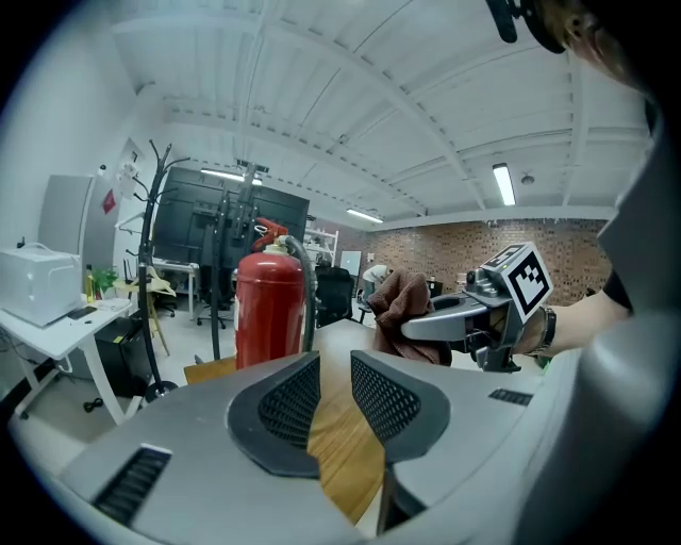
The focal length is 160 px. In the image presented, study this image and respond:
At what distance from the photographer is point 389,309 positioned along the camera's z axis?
18.6 cm

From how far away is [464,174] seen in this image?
1.830 meters

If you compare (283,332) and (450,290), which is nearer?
(283,332)

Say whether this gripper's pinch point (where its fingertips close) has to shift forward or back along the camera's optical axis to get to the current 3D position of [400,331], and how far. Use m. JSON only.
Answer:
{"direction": "forward", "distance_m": 0.074}

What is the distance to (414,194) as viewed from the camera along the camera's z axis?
3.263m

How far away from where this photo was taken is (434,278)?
11.328 ft

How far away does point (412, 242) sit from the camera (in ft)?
13.613

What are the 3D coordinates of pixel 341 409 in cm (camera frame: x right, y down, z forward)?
(1.6, 40.6, 36.4)

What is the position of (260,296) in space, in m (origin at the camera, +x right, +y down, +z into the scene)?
(-0.113, 0.046, 0.227)

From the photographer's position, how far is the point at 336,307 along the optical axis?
2078mm

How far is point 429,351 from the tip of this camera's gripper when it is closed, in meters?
0.126

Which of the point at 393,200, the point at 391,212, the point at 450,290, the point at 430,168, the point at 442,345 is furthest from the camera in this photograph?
the point at 391,212

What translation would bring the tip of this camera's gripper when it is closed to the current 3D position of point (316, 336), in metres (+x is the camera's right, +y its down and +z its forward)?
(-0.108, 0.328, 0.704)

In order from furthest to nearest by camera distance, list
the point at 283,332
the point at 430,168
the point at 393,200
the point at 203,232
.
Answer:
the point at 393,200
the point at 430,168
the point at 203,232
the point at 283,332

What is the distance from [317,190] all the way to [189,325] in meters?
3.861

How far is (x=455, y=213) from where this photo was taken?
3109 mm

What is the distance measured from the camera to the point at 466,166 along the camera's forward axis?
1.866 metres

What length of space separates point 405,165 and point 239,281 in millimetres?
3033

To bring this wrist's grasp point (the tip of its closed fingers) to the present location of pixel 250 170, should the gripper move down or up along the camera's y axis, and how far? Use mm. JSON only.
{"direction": "up", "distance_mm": 772}

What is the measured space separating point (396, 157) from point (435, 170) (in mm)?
747

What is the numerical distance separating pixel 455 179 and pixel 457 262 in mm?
1745

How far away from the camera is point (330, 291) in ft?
6.903

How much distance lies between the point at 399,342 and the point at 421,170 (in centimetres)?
304.4

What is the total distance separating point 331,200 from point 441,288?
11.669 ft

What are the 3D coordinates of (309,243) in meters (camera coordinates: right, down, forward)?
(-0.662, -0.567, 4.007)

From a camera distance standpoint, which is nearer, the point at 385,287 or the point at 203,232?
the point at 385,287
